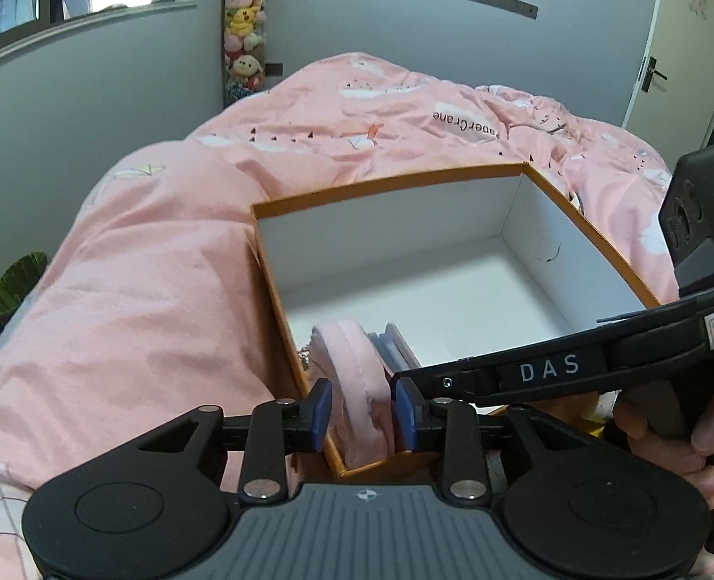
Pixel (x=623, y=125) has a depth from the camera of 62.5 inches.
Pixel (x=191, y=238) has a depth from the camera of 9.8 inches.
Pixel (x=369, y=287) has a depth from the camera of 14.5 inches.
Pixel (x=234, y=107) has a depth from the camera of 26.1 inches.
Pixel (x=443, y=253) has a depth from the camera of 15.9 inches.
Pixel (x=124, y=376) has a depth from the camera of 5.7 inches.
